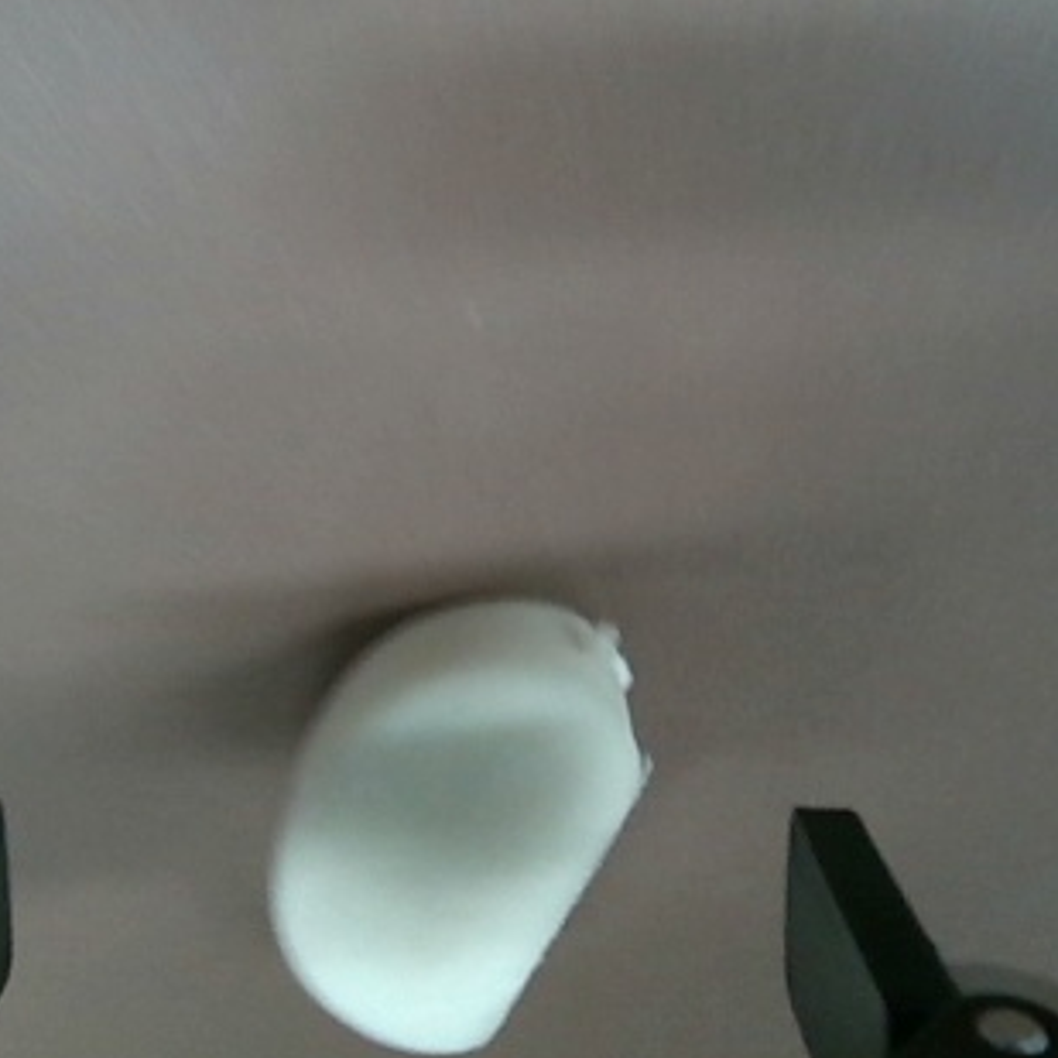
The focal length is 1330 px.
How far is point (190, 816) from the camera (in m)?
0.22
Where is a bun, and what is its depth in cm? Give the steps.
Pixel: (450, 823)
Endpoints: (330, 1012), (565, 606)
Span in the image = sqrt((565 - 330)**2 + (1012 - 606)**2) = 469 px
Actual span ~ 7.0 cm
Depth = focal length * actual span / span in the image = 1330 * 7.0 / 469 = 19.9 cm
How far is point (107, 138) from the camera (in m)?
0.20
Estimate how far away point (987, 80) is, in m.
0.20
